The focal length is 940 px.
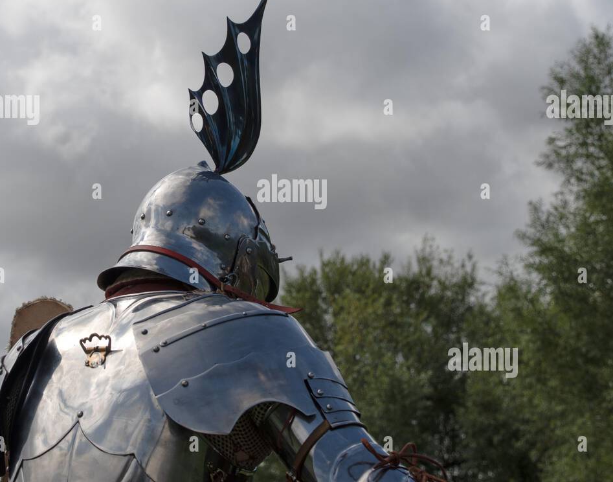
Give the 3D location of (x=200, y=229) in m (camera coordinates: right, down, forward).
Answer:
(-0.58, -0.07, 5.12)

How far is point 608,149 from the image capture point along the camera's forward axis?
24411 millimetres

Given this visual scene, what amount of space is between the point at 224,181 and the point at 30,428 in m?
1.80

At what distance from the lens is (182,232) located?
16.7 ft

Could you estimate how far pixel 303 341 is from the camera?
14.1ft

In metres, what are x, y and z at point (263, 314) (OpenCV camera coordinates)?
(-0.20, 0.34, 4.35)

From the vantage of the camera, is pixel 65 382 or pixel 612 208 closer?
pixel 65 382

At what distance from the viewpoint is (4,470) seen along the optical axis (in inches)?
184

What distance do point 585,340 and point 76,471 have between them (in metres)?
21.0

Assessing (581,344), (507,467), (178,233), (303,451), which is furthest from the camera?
(507,467)

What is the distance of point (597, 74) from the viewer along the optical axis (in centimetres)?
2595

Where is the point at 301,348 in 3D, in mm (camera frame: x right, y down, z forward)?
(-21, 483, 4233)

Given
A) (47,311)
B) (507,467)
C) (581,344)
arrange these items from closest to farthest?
(47,311), (581,344), (507,467)

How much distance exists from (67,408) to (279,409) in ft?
3.46

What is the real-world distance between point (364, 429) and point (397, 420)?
28231 mm

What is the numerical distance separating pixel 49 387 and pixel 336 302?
3334 cm

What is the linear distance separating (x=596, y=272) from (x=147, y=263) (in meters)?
20.3

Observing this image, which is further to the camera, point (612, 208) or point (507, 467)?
point (507, 467)

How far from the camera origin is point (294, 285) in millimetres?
38322

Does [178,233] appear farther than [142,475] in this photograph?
Yes

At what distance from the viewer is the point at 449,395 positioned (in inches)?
1478

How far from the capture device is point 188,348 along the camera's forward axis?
4202mm

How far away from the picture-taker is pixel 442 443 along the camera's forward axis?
37.0 metres
